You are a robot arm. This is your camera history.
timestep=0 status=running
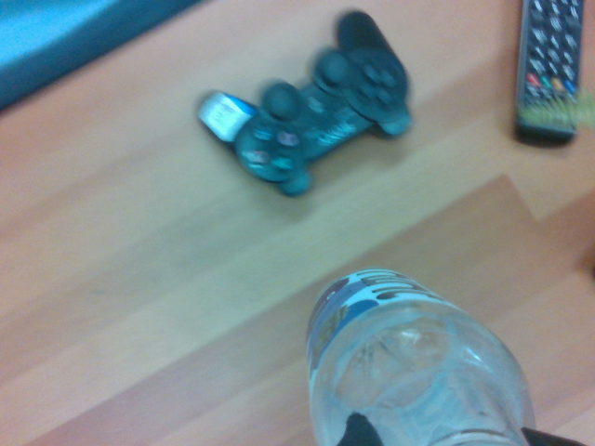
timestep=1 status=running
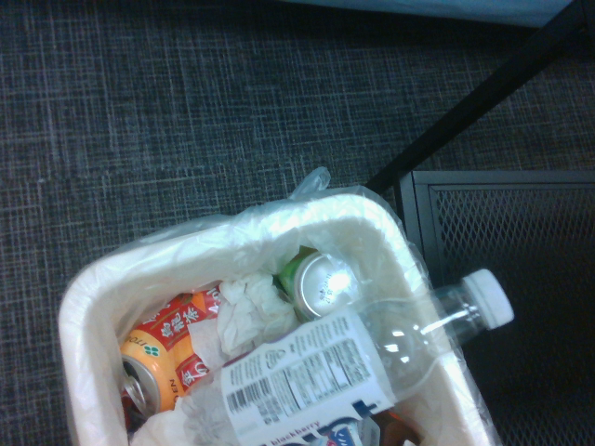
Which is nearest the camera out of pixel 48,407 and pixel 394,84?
Pixel 48,407.
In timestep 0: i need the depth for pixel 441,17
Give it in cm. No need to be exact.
43 cm.
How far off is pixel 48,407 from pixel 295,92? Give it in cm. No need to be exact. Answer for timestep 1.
48 cm.
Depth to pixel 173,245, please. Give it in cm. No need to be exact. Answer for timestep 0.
41 cm.
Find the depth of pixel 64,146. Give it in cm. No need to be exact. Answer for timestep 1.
67 cm.
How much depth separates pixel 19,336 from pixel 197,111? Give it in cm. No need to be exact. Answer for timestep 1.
11 cm.
